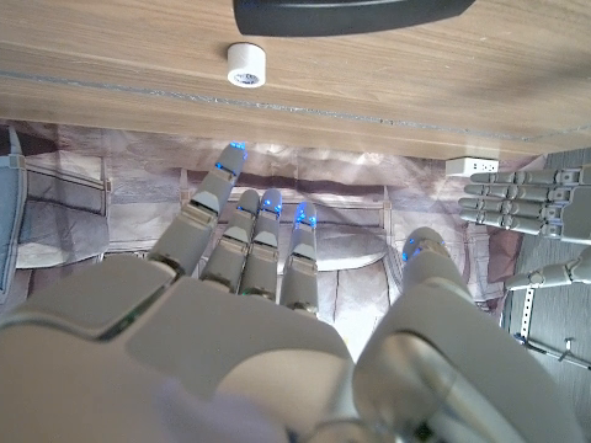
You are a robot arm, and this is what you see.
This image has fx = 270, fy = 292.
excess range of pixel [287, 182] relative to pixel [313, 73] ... 15.1 in.
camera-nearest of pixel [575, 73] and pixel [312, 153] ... Pixel [575, 73].
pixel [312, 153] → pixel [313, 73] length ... 16.6 in.
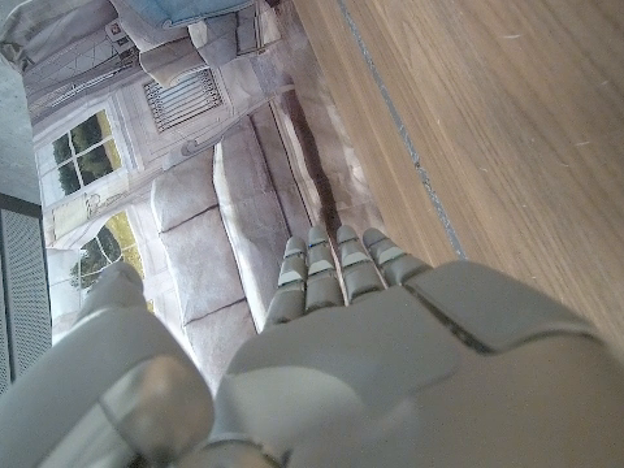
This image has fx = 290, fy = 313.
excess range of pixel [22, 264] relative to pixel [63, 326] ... 26.5 in.
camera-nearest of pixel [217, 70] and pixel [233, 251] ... Pixel [233, 251].
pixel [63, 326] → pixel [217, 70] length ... 27.6 in.
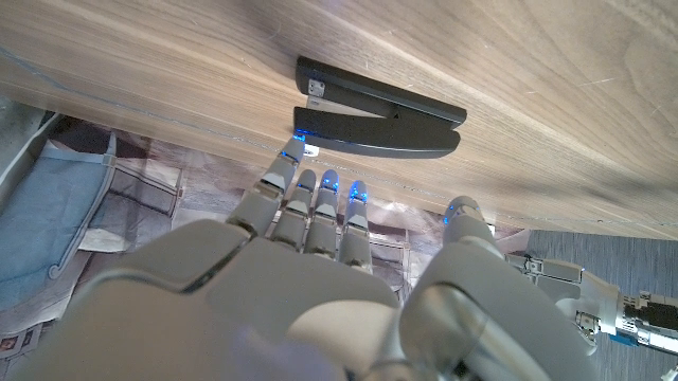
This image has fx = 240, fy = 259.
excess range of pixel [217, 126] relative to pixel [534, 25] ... 11.3 in.
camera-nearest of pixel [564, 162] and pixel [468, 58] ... Pixel [468, 58].
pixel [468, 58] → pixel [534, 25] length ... 1.4 in.
